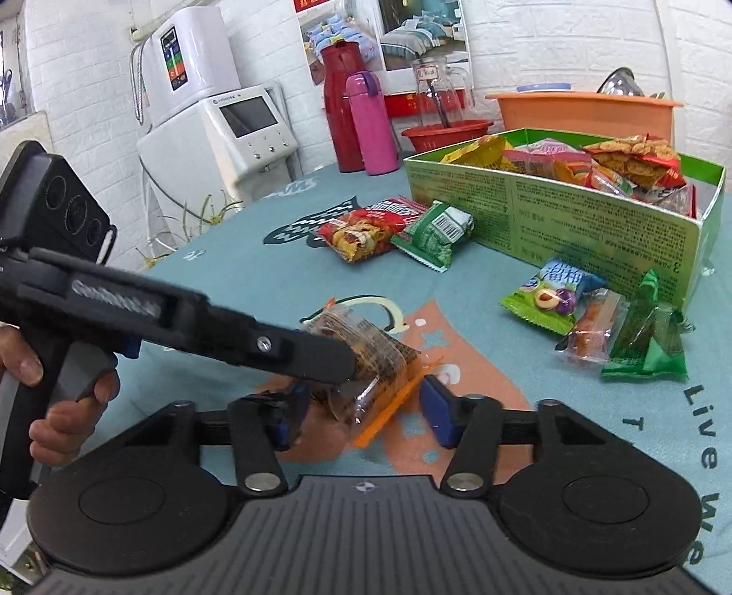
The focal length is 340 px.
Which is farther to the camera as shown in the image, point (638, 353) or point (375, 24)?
point (375, 24)

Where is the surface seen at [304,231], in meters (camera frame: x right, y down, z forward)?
(-0.074, -0.081, 0.410)

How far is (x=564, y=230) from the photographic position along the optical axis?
0.607 ft

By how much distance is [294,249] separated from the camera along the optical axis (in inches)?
14.72

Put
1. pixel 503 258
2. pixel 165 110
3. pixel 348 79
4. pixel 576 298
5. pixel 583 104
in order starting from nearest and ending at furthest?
pixel 576 298 → pixel 503 258 → pixel 583 104 → pixel 348 79 → pixel 165 110

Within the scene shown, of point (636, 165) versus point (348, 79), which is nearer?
point (636, 165)

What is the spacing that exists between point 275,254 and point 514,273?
25.9 cm

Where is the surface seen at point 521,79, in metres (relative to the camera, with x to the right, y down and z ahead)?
(0.294, -0.415, 0.513)

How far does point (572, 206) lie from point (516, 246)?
66 millimetres

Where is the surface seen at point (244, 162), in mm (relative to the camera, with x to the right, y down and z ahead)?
(-261, -290, 670)

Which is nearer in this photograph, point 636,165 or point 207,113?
point 636,165

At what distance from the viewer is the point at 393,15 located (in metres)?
0.517

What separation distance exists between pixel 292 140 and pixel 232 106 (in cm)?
18.1

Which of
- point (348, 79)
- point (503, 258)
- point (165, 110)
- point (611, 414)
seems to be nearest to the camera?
point (611, 414)

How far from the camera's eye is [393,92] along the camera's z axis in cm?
61.9

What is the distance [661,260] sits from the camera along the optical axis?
0.422 feet

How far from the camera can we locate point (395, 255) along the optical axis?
292mm

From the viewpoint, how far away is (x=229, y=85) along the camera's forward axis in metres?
0.665

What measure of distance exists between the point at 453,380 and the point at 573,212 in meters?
0.121

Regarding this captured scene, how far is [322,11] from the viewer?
0.559 m

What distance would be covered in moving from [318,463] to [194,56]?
2.724ft

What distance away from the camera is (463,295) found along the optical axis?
22.2 cm

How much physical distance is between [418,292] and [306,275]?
0.119 metres
